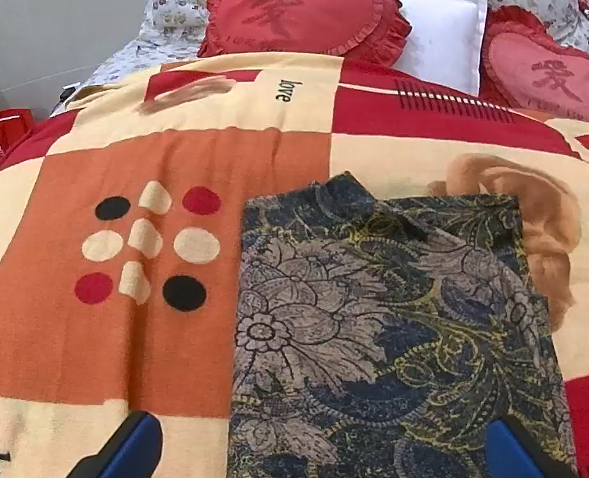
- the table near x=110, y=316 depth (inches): No table in this image.
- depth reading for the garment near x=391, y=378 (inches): 8.4
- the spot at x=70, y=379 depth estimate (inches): 8.9
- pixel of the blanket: x=82, y=315
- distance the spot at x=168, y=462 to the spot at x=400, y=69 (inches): 29.5
